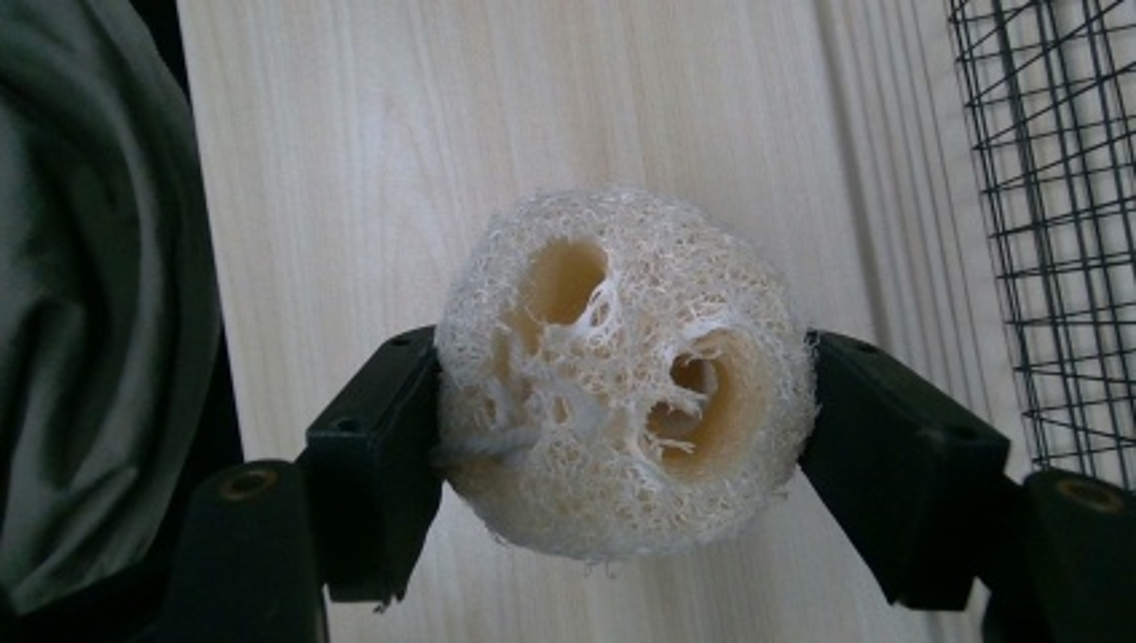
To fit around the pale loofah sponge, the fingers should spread 56 mm.
